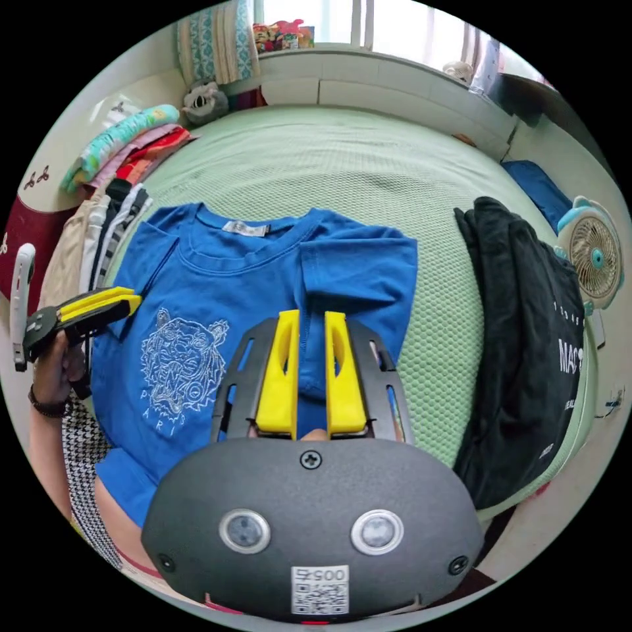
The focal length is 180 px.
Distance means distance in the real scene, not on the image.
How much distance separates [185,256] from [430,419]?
309mm

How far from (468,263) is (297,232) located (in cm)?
20.7

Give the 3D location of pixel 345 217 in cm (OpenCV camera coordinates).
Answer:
(3.1, -11.8, 19.0)

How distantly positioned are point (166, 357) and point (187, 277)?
0.298 ft

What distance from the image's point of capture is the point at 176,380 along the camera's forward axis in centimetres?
14.0

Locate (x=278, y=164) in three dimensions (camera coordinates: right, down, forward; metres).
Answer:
(-0.070, -0.271, 0.250)

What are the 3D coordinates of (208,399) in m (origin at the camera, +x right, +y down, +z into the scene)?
(-0.096, 0.069, 0.135)

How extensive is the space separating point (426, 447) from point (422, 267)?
173 millimetres

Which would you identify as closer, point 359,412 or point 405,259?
point 359,412

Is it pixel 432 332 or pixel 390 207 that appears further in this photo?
pixel 390 207

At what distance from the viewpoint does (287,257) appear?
17.7 cm

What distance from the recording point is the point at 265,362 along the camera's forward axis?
0.081 metres

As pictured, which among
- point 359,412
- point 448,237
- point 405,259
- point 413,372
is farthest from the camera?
point 448,237

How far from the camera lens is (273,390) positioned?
0.231 ft

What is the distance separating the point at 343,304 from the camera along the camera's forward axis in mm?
158

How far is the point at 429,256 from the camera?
0.585 feet

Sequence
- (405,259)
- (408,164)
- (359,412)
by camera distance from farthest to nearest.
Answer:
(408,164)
(405,259)
(359,412)

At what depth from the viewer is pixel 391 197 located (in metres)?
0.222

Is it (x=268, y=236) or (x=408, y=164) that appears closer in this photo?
(x=268, y=236)

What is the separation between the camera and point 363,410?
0.064m

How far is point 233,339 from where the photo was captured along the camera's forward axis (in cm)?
15.4

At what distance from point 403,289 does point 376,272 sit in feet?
0.095

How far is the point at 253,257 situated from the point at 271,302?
58 millimetres
